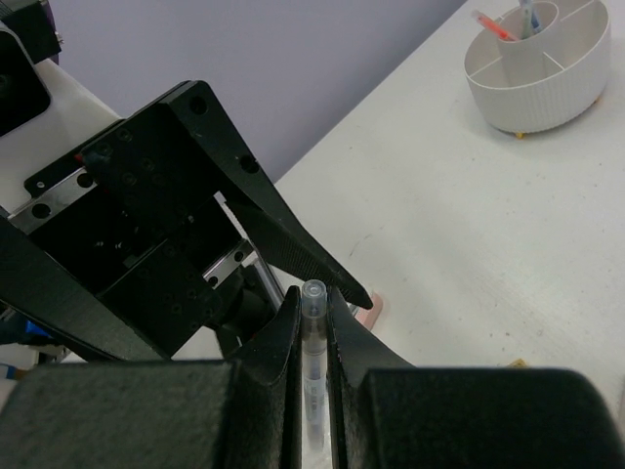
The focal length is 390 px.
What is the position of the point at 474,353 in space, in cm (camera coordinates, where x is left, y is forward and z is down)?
(-15.8, 39.4, 11.6)

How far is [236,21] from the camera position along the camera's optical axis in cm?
60.2

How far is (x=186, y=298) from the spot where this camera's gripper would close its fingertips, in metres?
0.067

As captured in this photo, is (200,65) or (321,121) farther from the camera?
(321,121)

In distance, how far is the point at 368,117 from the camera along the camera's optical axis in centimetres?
68.4

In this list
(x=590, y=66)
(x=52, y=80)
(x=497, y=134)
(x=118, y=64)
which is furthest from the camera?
(x=118, y=64)

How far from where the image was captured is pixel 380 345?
88mm

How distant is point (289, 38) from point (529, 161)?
437 mm

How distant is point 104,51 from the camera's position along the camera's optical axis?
55.0cm

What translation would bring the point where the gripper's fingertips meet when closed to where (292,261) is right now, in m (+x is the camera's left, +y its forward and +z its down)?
(0.011, 0.029, -0.008)

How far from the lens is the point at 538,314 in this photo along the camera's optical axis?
378mm

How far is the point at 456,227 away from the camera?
1.566 ft

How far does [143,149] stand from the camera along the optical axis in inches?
6.08

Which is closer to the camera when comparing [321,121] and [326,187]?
[326,187]

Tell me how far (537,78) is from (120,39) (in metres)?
0.561

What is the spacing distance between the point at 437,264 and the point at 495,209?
0.095m

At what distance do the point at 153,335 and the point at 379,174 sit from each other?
47.8 centimetres

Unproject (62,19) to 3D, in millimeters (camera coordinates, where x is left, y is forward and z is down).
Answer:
(348, 512, -298)

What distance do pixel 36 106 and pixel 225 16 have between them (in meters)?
0.540

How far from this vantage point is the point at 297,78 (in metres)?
0.695

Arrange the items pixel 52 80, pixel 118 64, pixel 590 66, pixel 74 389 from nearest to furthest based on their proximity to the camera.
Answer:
pixel 74 389 → pixel 52 80 → pixel 590 66 → pixel 118 64

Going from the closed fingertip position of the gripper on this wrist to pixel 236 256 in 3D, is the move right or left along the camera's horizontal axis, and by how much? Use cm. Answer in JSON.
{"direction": "left", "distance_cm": 4.1}

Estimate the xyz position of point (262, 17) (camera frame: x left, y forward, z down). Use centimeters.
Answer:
(9.4, 61.4, -36.0)

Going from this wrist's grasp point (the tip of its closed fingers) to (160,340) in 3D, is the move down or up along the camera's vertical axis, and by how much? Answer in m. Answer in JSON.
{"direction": "down", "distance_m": 0.028}

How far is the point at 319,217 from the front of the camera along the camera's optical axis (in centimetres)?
62.3

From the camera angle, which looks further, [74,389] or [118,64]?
[118,64]

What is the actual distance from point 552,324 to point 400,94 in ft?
1.500
